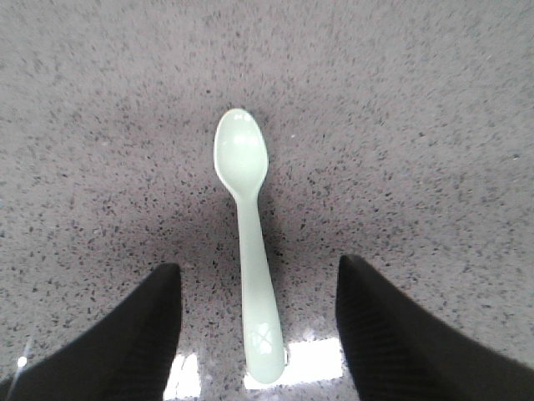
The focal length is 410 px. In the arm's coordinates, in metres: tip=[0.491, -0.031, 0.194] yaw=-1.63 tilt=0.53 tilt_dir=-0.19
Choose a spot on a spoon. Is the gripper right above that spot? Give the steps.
Spoon: at (239, 150)
Where the gripper would land: (236, 262)
Gap right in the image ≈ 0.000 m
Gap up in the image ≈ 0.068 m
Image right, in the arm's axes = (cos(yaw), sin(yaw)) = (cos(-1.63), sin(-1.63)) = (-0.059, -0.998)
Image up, in the arm's axes = (-sin(yaw), cos(yaw)) = (0.998, -0.059)
Move = gap right × image right + gap up × image up = 0.000 × (-0.059, -0.998) + 0.068 × (0.998, -0.059) = (0.068, -0.004) m
New position = tip + move = (0.491, -0.031) + (0.068, -0.004) = (0.559, -0.035) m
Distance to move = √(0.068² + (-0.004)²) = 0.068 m
Lined up (within 0.02 m)? 0.068 ≥ 0.02, so no
